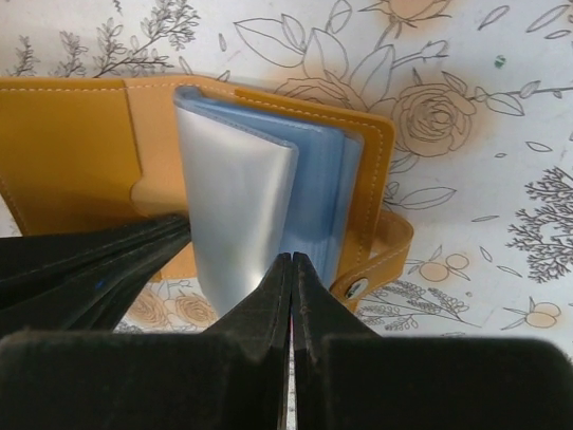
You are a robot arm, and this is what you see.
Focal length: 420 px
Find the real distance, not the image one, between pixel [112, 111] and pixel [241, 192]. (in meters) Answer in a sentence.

That's roughly 0.059m.

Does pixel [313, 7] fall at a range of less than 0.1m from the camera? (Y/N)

N.

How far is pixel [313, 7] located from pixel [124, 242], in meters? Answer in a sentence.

I get 0.109m.

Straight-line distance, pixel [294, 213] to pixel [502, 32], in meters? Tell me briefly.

Best guess: 0.083m.

